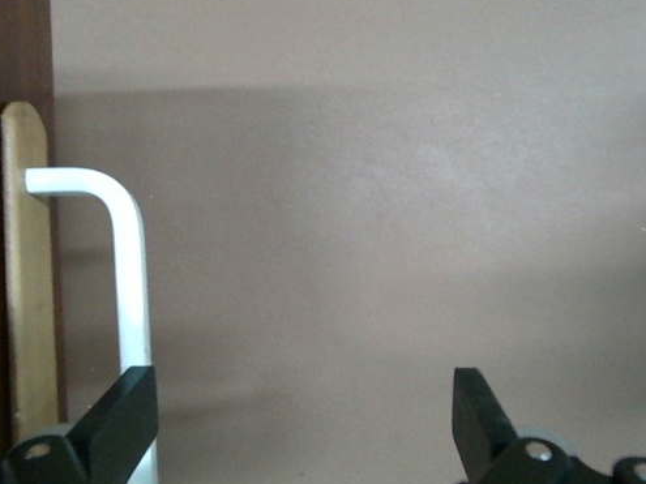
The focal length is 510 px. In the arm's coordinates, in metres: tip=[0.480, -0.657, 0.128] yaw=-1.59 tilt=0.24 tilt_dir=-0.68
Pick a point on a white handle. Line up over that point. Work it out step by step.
White handle: at (51, 180)
Where the gripper would land: (287, 344)
Error right in the picture ≈ -0.075 m
Error up in the picture ≈ 0.072 m
Picture right, in the arm's axes = (cos(yaw), sin(yaw)) = (cos(-1.59), sin(-1.59)) = (-0.019, -1.000)
Picture up, in the arm's axes = (-sin(yaw), cos(yaw)) = (1.000, -0.019)
Move = error right · picture right + error up · picture up = -0.075 · (-0.019, -1.000) + 0.072 · (1.000, -0.019) = (0.073, 0.074) m
Goal = tip + move = (0.480, -0.657) + (0.073, 0.074) = (0.553, -0.583) m
Length of the move = √(0.073² + 0.074²) = 0.104 m
Lined up before the move (within 0.02 m)? 0.104 ≥ 0.02, so no
